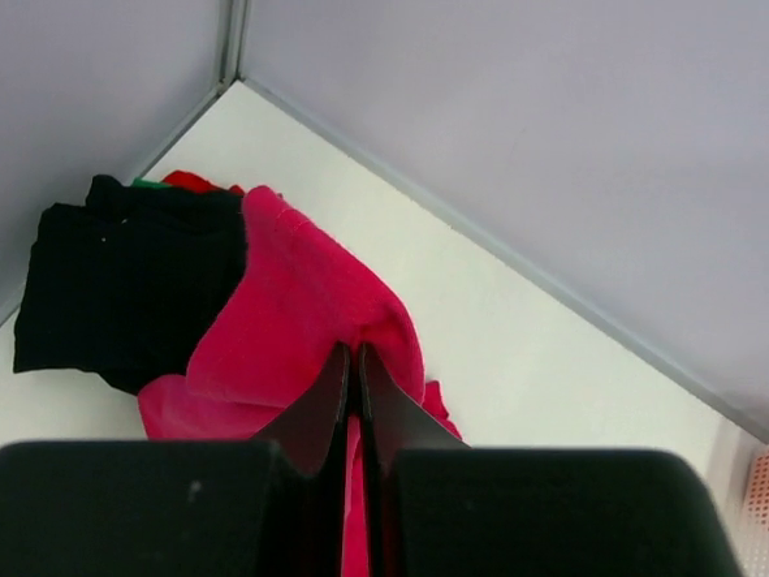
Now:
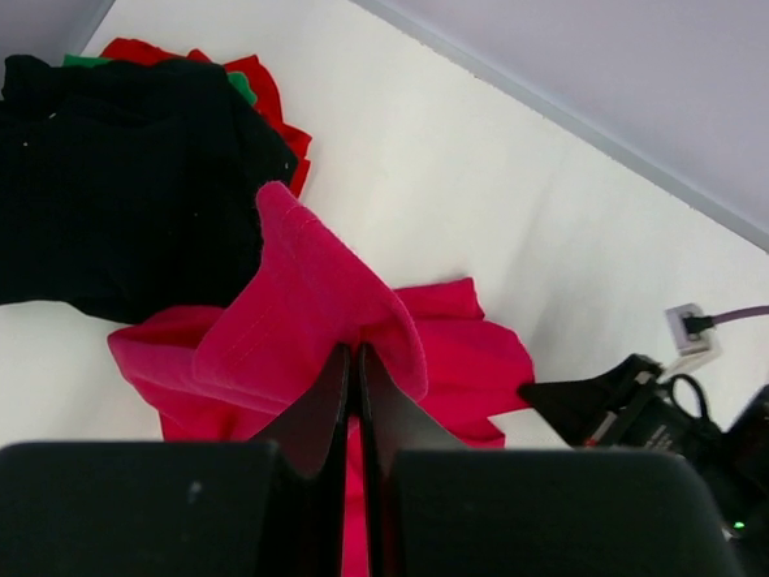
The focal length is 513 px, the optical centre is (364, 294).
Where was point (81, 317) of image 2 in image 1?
[107, 388]
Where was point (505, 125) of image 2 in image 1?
[474, 267]
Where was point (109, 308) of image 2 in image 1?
[135, 384]
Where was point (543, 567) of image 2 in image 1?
on the gripper
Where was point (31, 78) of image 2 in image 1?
[111, 194]
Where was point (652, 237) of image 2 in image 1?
[594, 369]
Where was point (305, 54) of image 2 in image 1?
[318, 197]
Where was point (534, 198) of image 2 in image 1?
[496, 327]
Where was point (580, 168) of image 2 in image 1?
[534, 307]
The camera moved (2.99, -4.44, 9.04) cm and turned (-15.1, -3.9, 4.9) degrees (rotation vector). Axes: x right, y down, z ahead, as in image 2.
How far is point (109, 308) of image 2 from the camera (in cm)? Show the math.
In image 1: (135, 384)
Lens distortion: small
Corrected for the turn = (135, 384) rotated by (15.1, 3.9, -4.9) degrees = (181, 264)
Parallax in x = 181 - 109 = 72 px
Pixels from centre = 181 - 364 = -183 px
Depth = (focal length · move right - pixels from centre · move ahead) / parallax = (513 · 2.99 - (-183) · 9.04) / 72 = (1533.87 - (-1654.32)) / 72 = 3188.19 / 72 = 44.3 cm
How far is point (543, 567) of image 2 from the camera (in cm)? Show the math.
In image 1: it moves with the camera, so can't triangulate
Depth by eye ≈ 3.0 cm
